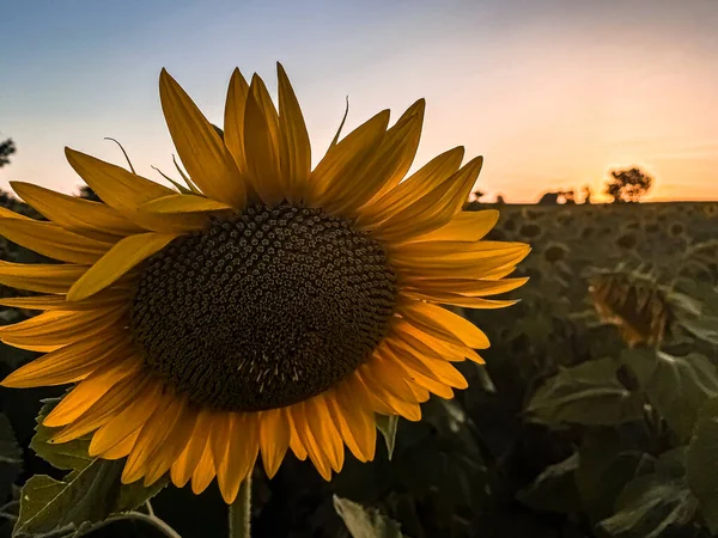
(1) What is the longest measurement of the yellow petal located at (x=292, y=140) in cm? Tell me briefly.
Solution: close to 6.9 cm
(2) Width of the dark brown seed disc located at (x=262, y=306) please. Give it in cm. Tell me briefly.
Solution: 14.0 cm wide.
